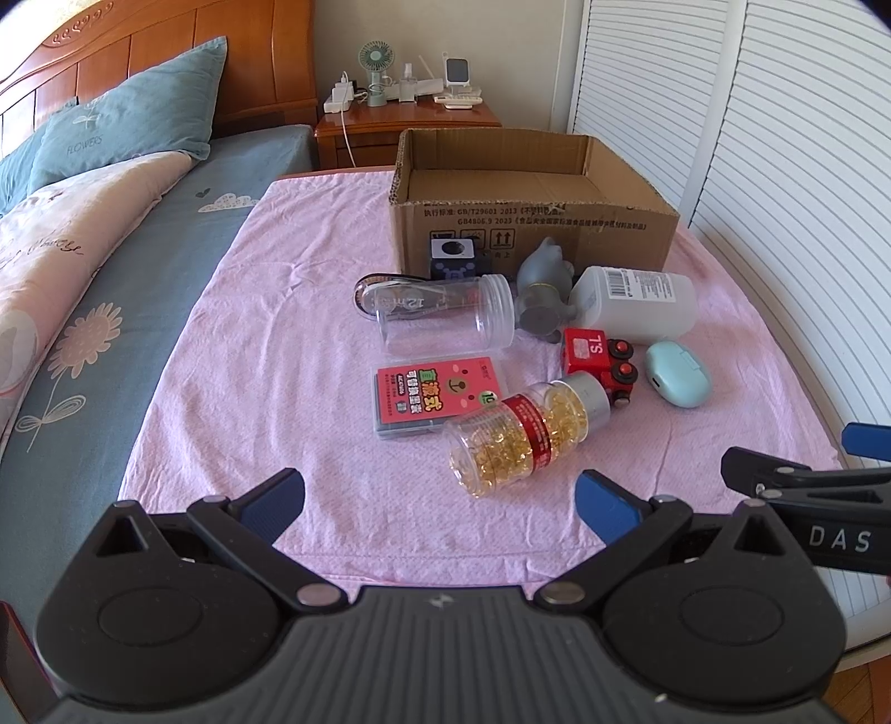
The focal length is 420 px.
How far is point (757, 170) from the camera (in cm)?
45.1
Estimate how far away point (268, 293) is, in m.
0.34
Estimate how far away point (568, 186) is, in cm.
47.3
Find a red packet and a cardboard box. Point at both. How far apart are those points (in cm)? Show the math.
Red packet: at (416, 395), depth ~ 25.9 cm
Cardboard box: at (508, 189), depth ~ 45.7 cm
Gap across the image ~ 25.4 cm
Depth gap = 45.7 - 25.9 = 19.8 cm
Straight-line distance = sqrt(gap across the image**2 + depth gap**2) = sqrt(25.4**2 + 19.8**2) = 32.2 cm
